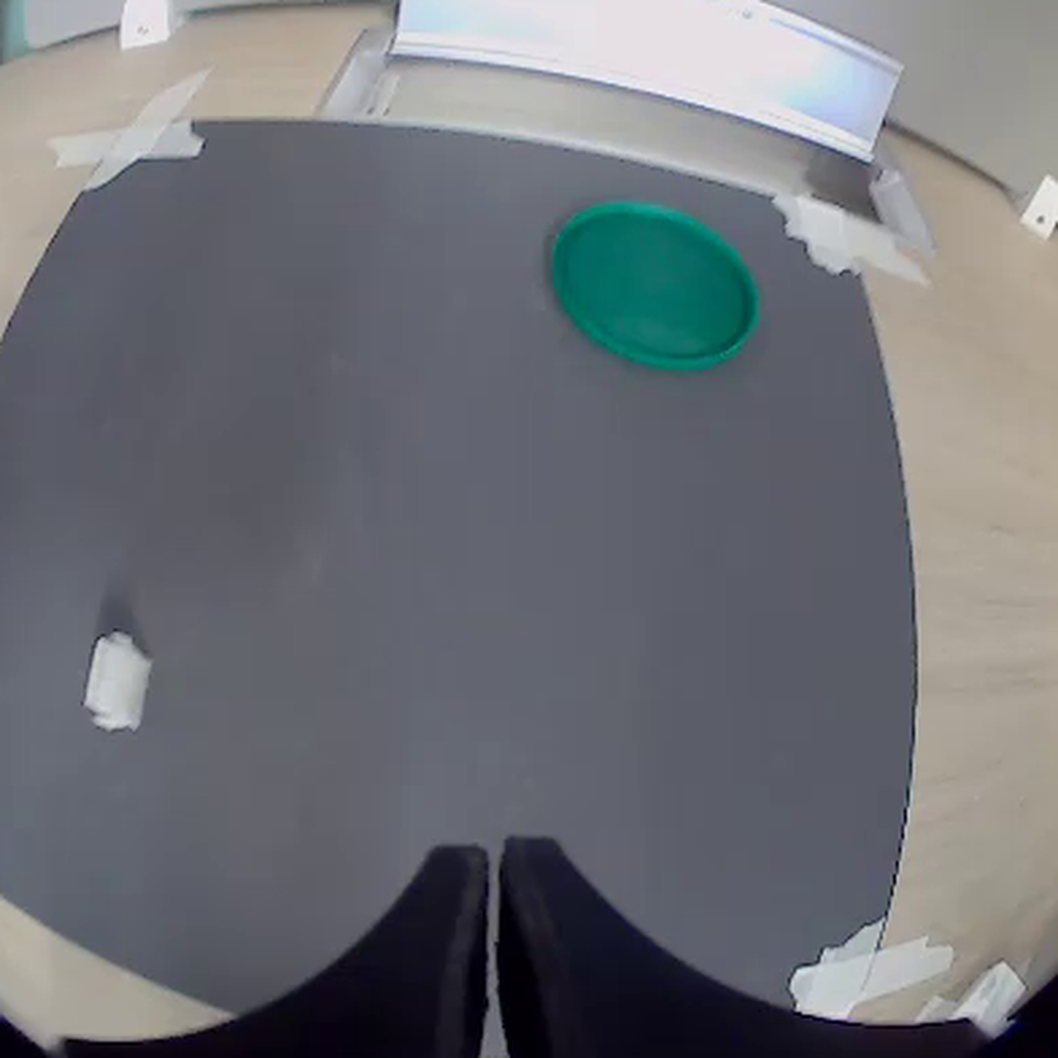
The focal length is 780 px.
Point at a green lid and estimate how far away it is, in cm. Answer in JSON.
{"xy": [651, 284], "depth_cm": 30.2}
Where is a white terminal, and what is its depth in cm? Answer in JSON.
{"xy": [120, 678], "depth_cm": 18.9}
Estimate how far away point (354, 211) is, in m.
0.299
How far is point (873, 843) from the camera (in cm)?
20.9
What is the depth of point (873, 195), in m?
0.390
